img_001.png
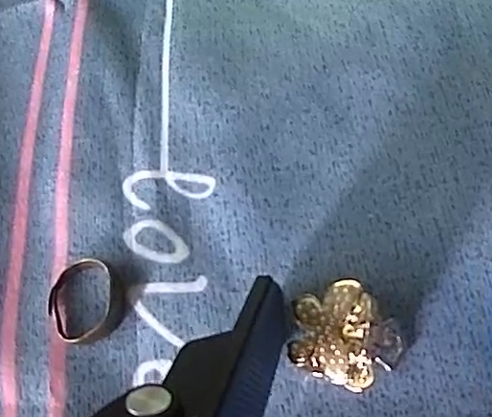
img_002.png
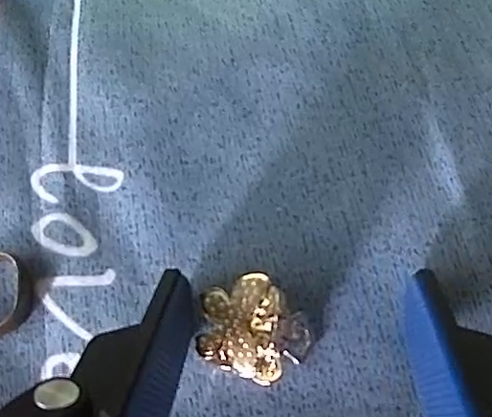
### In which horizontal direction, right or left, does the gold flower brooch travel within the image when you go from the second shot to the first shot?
right

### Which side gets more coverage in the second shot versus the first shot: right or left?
right

